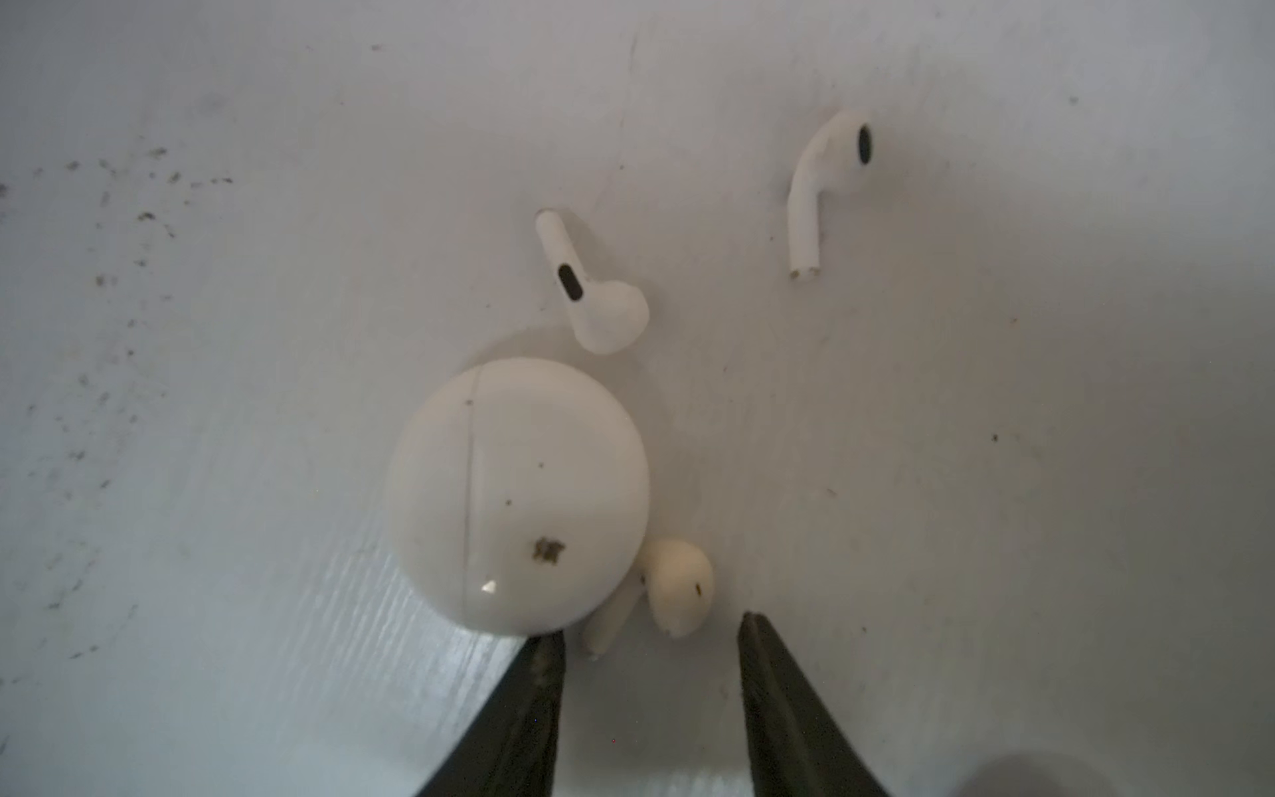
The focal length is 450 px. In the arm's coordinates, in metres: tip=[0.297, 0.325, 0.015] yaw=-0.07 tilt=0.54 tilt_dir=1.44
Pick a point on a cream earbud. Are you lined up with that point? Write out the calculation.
Cream earbud: pixel (680, 586)
Where the gripper would land: (648, 630)
Offset right in the picture ≈ 0.007 m
Offset up in the picture ≈ 0.011 m
Picture right, in the arm's axes = (cos(yaw), sin(yaw)) = (cos(-0.07), sin(-0.07)) = (0.998, -0.070)
Picture up, in the arm's axes = (-sin(yaw), cos(yaw)) = (0.070, 0.998)
Move = offset right × picture right + offset up × picture up = 0.007 × (0.998, -0.070) + 0.011 × (0.070, 0.998) = (0.008, 0.010) m
Target = tip + move = (0.297, 0.325) + (0.008, 0.010) = (0.305, 0.335) m
Length of the move = √(0.008² + 0.010²) = 0.013 m
Lined up (within 0.02 m)? 0.013 < 0.02, so yes
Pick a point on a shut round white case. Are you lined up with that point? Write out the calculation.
Shut round white case: pixel (517, 493)
Where the gripper would land: (648, 630)
Offset right in the picture ≈ -0.024 m
Offset up in the picture ≈ 0.031 m
Picture right, in the arm's axes = (cos(yaw), sin(yaw)) = (cos(-0.07), sin(-0.07)) = (0.998, -0.070)
Picture up, in the arm's axes = (-sin(yaw), cos(yaw)) = (0.070, 0.998)
Move = offset right × picture right + offset up × picture up = -0.024 × (0.998, -0.070) + 0.031 × (0.070, 0.998) = (-0.022, 0.033) m
Target = tip + move = (0.297, 0.325) + (-0.022, 0.033) = (0.275, 0.358) m
Length of the move = √((-0.022)² + 0.033²) = 0.040 m
Lined up (within 0.02 m)? 0.040 ≥ 0.02, so no
